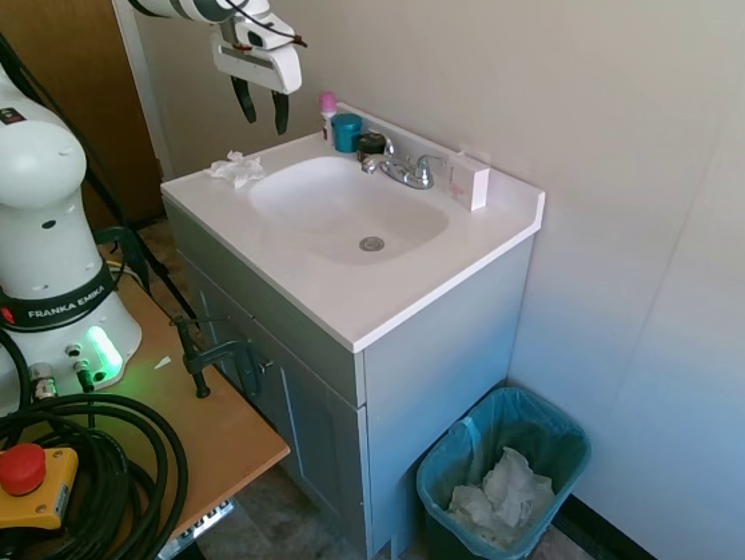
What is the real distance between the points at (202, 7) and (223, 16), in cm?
3.6
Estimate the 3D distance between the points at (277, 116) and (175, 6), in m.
0.248
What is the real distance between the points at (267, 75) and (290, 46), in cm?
6.7
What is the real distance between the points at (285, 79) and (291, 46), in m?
0.058
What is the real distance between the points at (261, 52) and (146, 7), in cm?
17.5
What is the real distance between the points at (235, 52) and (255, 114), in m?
0.132
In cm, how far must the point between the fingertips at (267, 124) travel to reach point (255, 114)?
4.1
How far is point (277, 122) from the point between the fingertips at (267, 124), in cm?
5.2
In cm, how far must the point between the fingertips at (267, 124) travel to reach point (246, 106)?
5.2
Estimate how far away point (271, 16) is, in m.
0.892
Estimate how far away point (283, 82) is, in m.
0.895
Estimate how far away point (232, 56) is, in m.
0.945
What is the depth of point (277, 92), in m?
0.936
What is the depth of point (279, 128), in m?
0.988
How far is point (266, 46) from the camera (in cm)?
85.6
